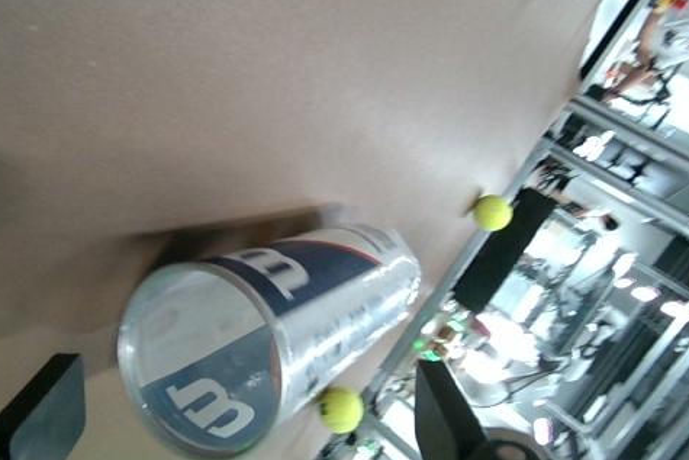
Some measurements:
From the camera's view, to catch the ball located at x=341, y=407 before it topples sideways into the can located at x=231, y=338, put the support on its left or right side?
Left
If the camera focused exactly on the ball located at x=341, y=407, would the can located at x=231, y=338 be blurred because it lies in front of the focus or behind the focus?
In front of the focus
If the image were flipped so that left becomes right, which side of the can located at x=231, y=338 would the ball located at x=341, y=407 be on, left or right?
Left
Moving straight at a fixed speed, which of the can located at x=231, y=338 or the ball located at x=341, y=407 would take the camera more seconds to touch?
The ball
